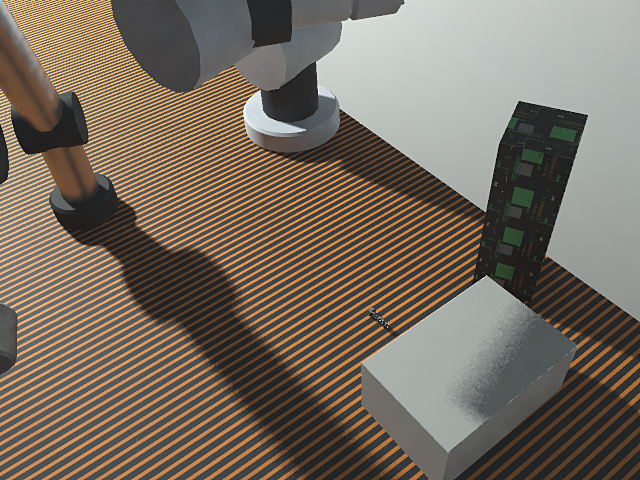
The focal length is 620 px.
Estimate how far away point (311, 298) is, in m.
0.71
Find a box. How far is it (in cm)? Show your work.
Location: (527, 195)
Opposite edges: (491, 187), (558, 208)
Size in pixels = √((558 − 491)² + (208 − 187)²) = 70 px
Actual size ≈ 6.5 cm
Distance = focal length × actual size ÷ size in pixels = 620 × 6.5 ÷ 70 = 57.6 cm
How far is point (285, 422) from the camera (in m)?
0.61
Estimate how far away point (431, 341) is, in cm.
57.3
